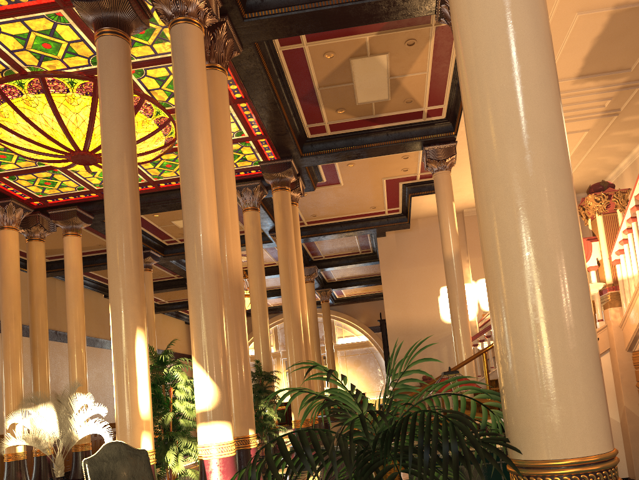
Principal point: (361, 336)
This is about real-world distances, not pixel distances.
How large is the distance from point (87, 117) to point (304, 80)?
3298 mm

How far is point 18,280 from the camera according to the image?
1085 cm

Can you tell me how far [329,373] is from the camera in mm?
1798

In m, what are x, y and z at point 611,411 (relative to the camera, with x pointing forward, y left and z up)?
(5.98, -2.76, -0.82)

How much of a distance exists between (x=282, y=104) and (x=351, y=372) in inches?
759

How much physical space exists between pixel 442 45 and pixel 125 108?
15.5 feet

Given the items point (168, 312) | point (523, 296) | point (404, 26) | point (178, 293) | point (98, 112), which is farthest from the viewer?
point (168, 312)

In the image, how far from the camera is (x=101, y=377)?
1910 centimetres

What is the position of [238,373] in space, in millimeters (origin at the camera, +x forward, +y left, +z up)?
(6172, 1407, -416)

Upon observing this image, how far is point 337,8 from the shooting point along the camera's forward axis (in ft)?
21.6

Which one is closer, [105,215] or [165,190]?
[105,215]

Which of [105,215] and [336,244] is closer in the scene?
[105,215]

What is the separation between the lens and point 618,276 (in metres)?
5.90

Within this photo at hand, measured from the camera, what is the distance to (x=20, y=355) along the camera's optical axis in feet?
35.0

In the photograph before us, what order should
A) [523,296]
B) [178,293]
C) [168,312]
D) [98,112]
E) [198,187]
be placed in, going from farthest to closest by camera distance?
[168,312] > [178,293] > [98,112] > [198,187] > [523,296]

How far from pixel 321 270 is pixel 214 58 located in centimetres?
1304

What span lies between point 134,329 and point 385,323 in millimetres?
11063

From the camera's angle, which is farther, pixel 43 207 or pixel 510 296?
pixel 43 207

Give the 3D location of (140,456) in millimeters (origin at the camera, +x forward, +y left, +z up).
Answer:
(4111, 1666, -906)

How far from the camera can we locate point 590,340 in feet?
5.91

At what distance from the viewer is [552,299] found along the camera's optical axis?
5.85 ft

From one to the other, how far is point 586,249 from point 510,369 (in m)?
4.91

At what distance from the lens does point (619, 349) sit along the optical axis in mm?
5861
